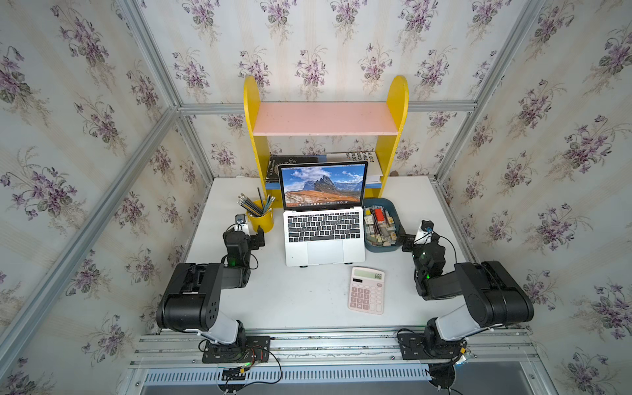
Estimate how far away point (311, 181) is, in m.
0.830
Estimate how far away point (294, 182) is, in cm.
82.6
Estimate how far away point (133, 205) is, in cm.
75.8
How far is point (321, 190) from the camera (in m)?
0.859
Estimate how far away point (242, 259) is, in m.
0.724
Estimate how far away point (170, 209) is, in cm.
94.5
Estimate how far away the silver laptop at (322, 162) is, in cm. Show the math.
Actual span ≈ 29.3 cm
Opposite edges: (278, 164), (367, 160)
Span in the image = √((367 - 278)² + (164 - 160)²) = 89 px
Focal length ≈ 240 px
Distance = focal length · actual span / span in the image = 240 · 29.3 / 89 = 79.0 cm
